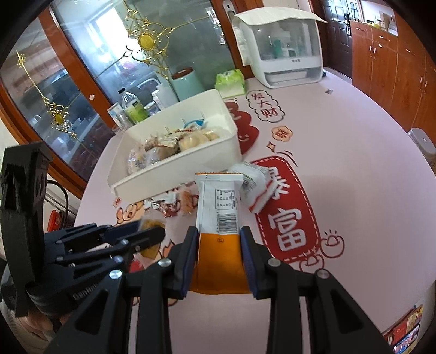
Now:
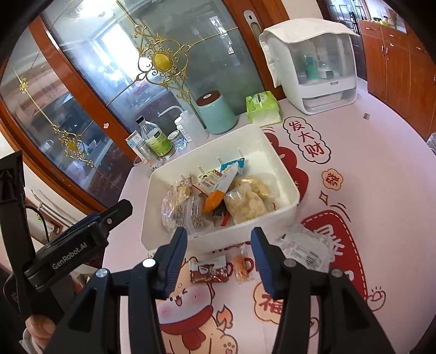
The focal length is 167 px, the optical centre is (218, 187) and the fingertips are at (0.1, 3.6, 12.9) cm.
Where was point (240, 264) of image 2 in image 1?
[186, 197]
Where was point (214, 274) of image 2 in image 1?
[164, 208]
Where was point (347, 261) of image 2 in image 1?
[292, 199]
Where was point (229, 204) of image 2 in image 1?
[182, 147]
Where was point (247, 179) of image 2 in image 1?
[202, 131]
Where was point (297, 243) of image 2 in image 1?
[235, 171]
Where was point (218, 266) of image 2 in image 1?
[168, 201]
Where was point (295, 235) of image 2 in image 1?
[234, 167]
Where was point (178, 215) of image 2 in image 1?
[141, 161]
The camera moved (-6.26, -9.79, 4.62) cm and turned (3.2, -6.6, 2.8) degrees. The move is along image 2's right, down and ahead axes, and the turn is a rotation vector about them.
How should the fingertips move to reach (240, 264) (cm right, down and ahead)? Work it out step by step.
Same point in image 1: (186, 197)
Lens distortion: too large to triangulate
Depth ≈ 27.8 cm
Right of the camera ≈ 4.0 cm
Down from the camera ≈ 14.0 cm
From the fingertips = (right, down, depth) - fingertips = (4.0, 14.0, 27.8) - (0.1, 3.6, 12.9) = (3.9, 10.4, 14.9) cm
Is that point where the fingertips would close? no
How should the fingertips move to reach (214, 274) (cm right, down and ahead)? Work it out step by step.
Same point in image 1: (164, 208)
Lens distortion: too large to triangulate
Depth ≈ 28.4 cm
Right of the camera ≈ -0.8 cm
Down from the camera ≈ 16.4 cm
From the fingertips = (right, down, depth) - fingertips = (-0.8, 16.4, 28.4) - (0.1, 3.6, 12.9) = (-0.9, 12.8, 15.5) cm
Is that point where the fingertips would close? no
